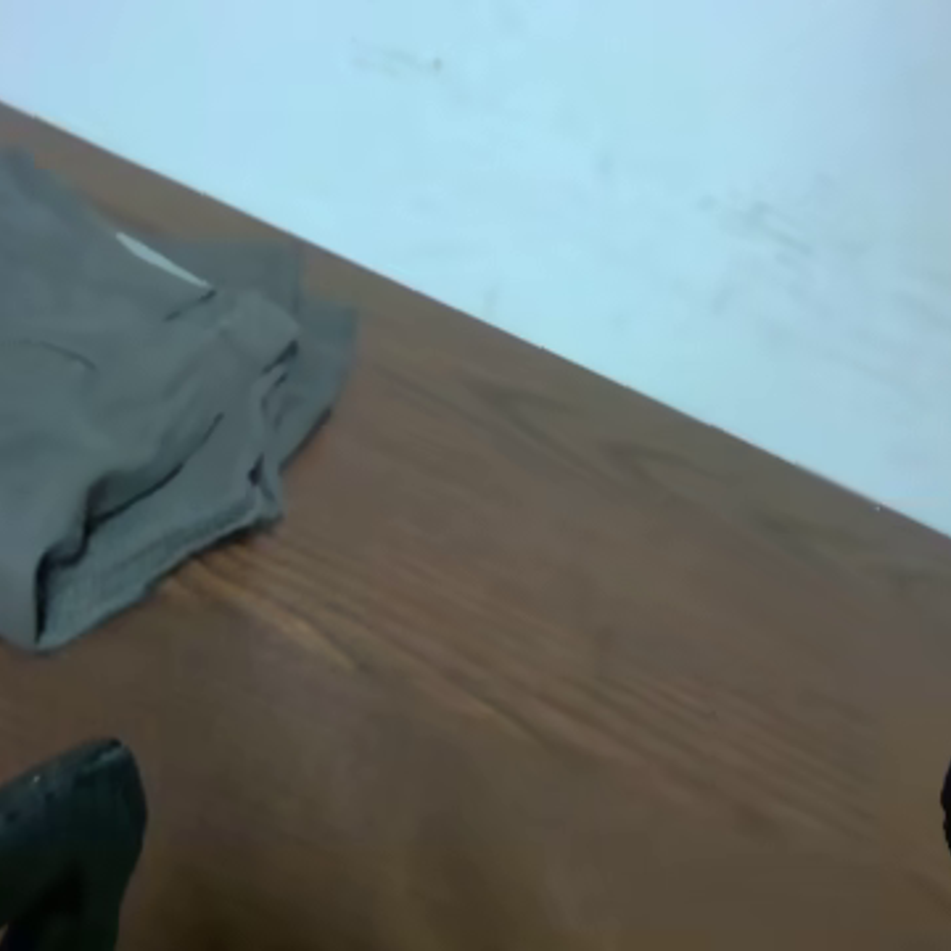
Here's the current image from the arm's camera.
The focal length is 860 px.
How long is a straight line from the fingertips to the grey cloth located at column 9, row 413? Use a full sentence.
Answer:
The gap from the gripper tips to the grey cloth is around 0.301 m.
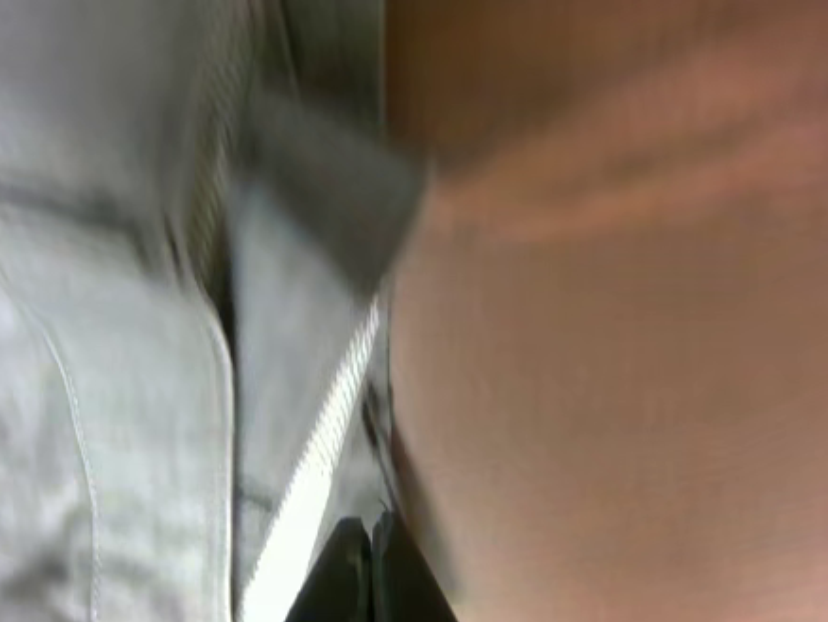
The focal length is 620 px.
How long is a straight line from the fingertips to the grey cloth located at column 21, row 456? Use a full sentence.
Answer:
The gap from the gripper tips to the grey cloth is around 0.125 m.
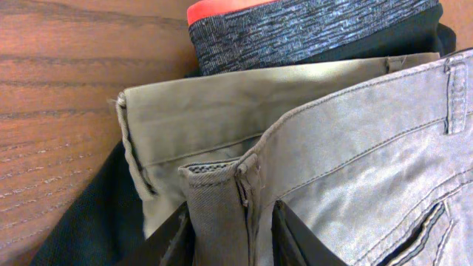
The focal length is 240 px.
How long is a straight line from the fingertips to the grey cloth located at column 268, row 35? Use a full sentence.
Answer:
The gap from the gripper tips to the grey cloth located at column 268, row 35 is around 0.097 m.
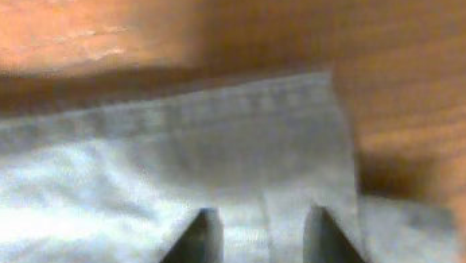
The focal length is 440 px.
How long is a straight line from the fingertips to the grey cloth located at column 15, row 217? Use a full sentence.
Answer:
The gap from the gripper tips to the grey cloth is around 0.083 m.
